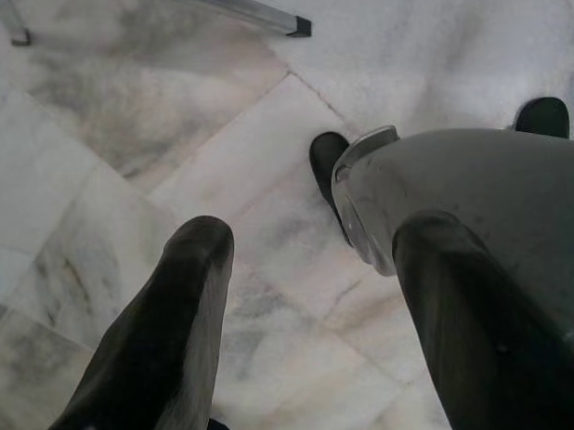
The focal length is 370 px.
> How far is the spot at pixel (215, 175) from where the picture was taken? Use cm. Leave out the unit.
61
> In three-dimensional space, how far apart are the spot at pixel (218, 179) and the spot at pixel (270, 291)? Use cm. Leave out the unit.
21
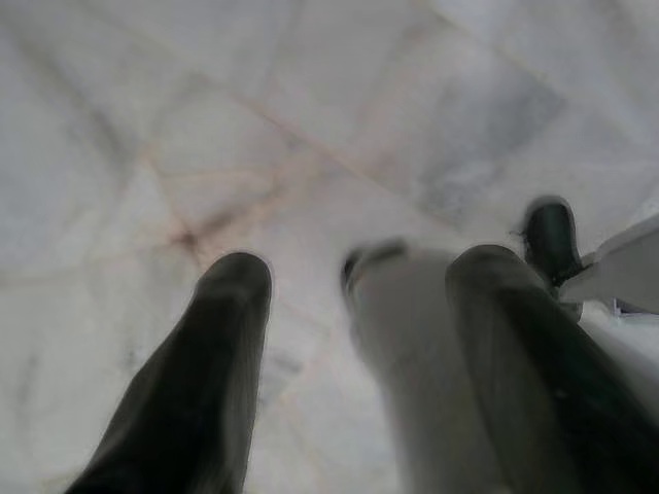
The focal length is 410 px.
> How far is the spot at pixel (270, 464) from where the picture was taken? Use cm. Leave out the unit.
62
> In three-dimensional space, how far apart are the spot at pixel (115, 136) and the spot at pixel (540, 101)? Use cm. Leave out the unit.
60
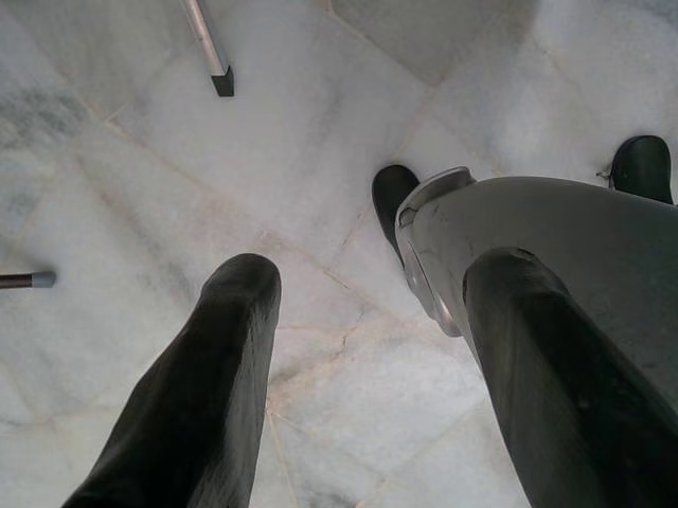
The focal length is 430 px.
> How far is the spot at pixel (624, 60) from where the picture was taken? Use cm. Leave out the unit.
54
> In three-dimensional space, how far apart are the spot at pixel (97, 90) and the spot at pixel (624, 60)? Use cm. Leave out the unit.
69
